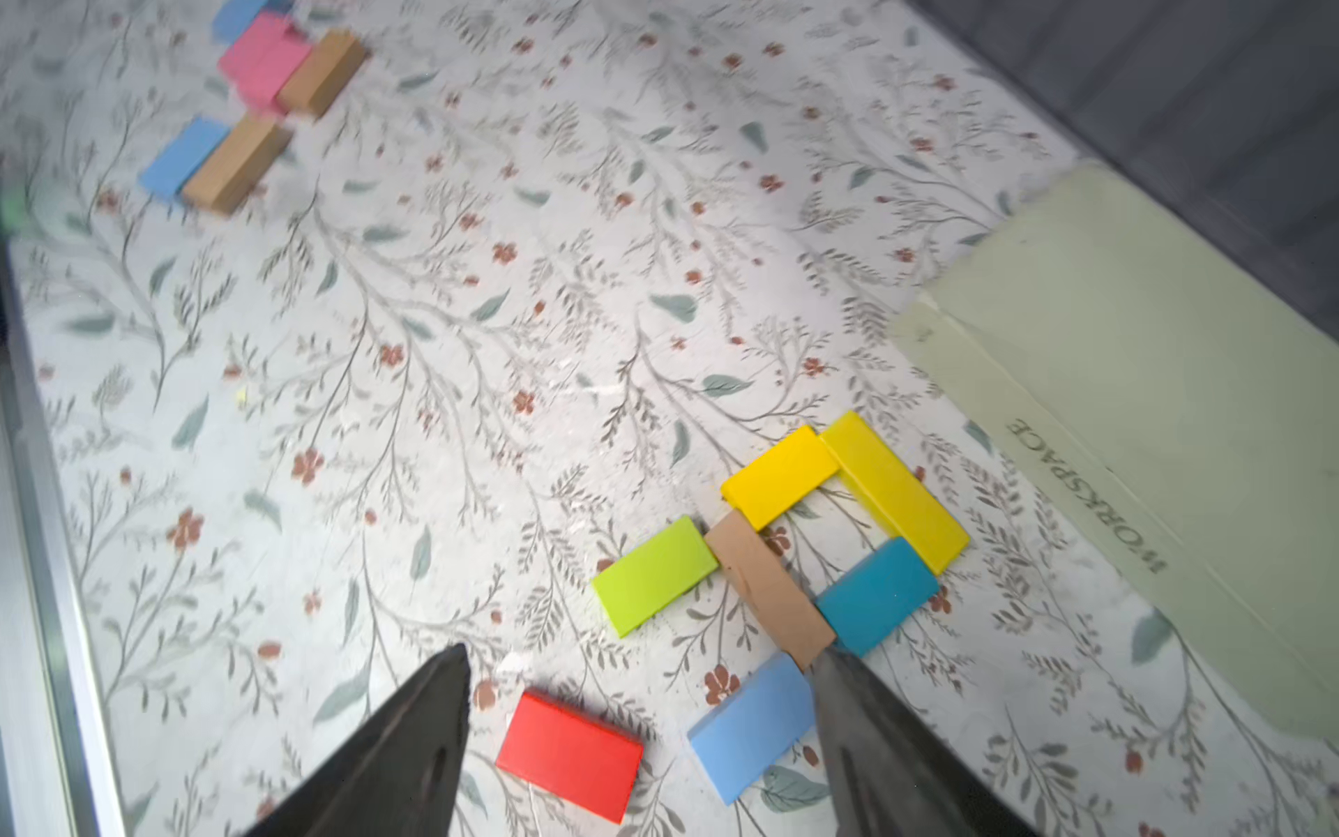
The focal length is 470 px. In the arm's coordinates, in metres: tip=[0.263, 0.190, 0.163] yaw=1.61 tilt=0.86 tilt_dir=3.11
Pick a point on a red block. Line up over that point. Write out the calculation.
Red block: at (569, 754)
Where the gripper would land: (624, 644)
Error right in the image ≈ -0.024 m
Error up in the image ≈ -0.041 m
Image right, in the arm's axes = (cos(yaw), sin(yaw)) = (cos(1.61), sin(1.61)) = (-0.039, 0.999)
Image up, in the arm's axes = (-sin(yaw), cos(yaw)) = (-0.999, -0.039)
Move = error right * image right + error up * image up = -0.024 * (-0.039, 0.999) + (-0.041) * (-0.999, -0.039) = (0.042, -0.022) m
Target = tip + move = (0.263, 0.190) + (0.042, -0.022) = (0.305, 0.168) m
Length of the move = sqrt(0.042^2 + (-0.022)^2) = 0.047 m
Lined up already (within 0.02 m)? 0.047 >= 0.02, so no
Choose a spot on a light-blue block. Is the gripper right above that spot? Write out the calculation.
Light-blue block: at (760, 722)
Where the gripper would land: (624, 644)
Error right in the image ≈ 0.064 m
Error up in the image ≈ -0.030 m
Image right, in the arm's axes = (cos(yaw), sin(yaw)) = (cos(1.61), sin(1.61)) = (-0.039, 0.999)
Image up, in the arm's axes = (-sin(yaw), cos(yaw)) = (-0.999, -0.039)
Move = error right * image right + error up * image up = 0.064 * (-0.039, 0.999) + (-0.030) * (-0.999, -0.039) = (0.027, 0.065) m
Target = tip + move = (0.263, 0.190) + (0.027, 0.065) = (0.290, 0.255) m
Length of the move = sqrt(0.027^2 + 0.065^2) = 0.070 m
Lined up (within 0.02 m)? 0.070 >= 0.02, so no
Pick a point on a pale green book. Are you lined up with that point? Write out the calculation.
Pale green book: at (1146, 379)
Where the gripper would land: (624, 644)
Error right in the image ≈ 0.289 m
Error up in the image ≈ 0.133 m
Image right, in the arm's axes = (cos(yaw), sin(yaw)) = (cos(1.61), sin(1.61)) = (-0.039, 0.999)
Image up, in the arm's axes = (-sin(yaw), cos(yaw)) = (-0.999, -0.039)
Move = error right * image right + error up * image up = 0.289 * (-0.039, 0.999) + 0.133 * (-0.999, -0.039) = (-0.144, 0.284) m
Target = tip + move = (0.263, 0.190) + (-0.144, 0.284) = (0.119, 0.474) m
Length of the move = sqrt((-0.144)^2 + 0.284^2) = 0.318 m
Lined up (within 0.02 m)? 0.318 >= 0.02, so no
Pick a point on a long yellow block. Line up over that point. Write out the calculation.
Long yellow block: at (886, 486)
Where the gripper would land: (624, 644)
Error right in the image ≈ 0.143 m
Error up in the image ≈ 0.077 m
Image right, in the arm's axes = (cos(yaw), sin(yaw)) = (cos(1.61), sin(1.61)) = (-0.039, 0.999)
Image up, in the arm's axes = (-sin(yaw), cos(yaw)) = (-0.999, -0.039)
Move = error right * image right + error up * image up = 0.143 * (-0.039, 0.999) + 0.077 * (-0.999, -0.039) = (-0.083, 0.140) m
Target = tip + move = (0.263, 0.190) + (-0.083, 0.140) = (0.180, 0.330) m
Length of the move = sqrt((-0.083)^2 + 0.140^2) = 0.163 m
Lined up already (within 0.02 m)? 0.163 >= 0.02, so no
